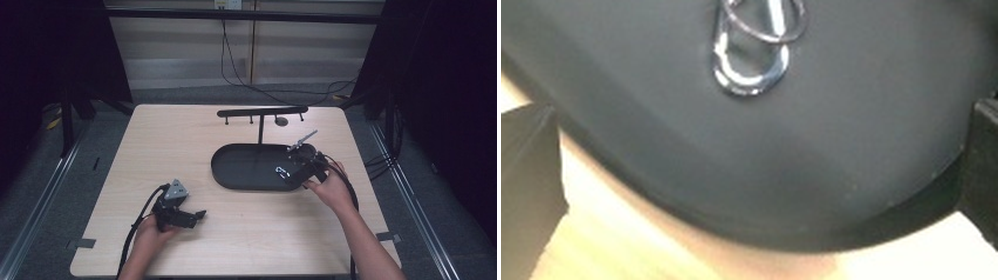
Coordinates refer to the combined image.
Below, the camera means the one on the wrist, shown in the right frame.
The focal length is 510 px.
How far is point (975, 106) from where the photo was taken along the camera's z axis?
94 millimetres

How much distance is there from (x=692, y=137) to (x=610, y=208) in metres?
0.033

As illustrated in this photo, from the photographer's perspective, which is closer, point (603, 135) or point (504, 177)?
point (504, 177)

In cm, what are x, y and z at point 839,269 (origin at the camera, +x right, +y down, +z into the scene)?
(2.7, 3.9, 16.2)

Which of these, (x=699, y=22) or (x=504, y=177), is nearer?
(x=504, y=177)

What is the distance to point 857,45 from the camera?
16.4 cm

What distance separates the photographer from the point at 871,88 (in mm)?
164

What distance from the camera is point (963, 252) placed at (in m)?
0.168

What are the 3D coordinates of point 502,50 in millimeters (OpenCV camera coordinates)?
(-76, -27, 150)

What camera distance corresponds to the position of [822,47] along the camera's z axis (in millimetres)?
163

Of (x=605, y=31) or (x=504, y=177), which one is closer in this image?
(x=504, y=177)

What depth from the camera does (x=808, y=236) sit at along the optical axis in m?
0.155

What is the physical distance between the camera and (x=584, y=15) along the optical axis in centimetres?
15.4

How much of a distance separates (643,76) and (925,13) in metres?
0.093

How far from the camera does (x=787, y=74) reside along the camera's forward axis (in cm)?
16.1

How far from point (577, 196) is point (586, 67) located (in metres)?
0.039

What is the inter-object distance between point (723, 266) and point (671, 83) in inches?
2.27

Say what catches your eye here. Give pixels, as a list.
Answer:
- ring [751, 17]
